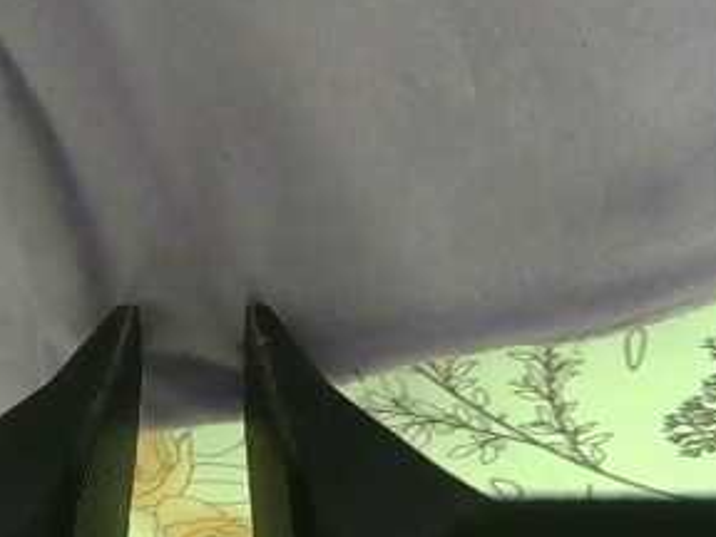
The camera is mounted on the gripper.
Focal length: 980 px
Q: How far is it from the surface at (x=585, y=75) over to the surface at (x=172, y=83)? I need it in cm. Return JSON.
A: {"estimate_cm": 5.0}
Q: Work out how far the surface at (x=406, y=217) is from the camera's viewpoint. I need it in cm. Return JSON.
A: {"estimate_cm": 13.2}
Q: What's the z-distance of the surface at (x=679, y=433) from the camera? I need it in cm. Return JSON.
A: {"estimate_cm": 16.5}
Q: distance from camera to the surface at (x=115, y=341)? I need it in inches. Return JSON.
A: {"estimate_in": 4.8}
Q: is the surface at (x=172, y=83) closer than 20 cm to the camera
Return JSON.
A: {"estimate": true}
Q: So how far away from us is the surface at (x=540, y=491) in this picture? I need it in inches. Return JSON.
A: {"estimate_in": 7.0}
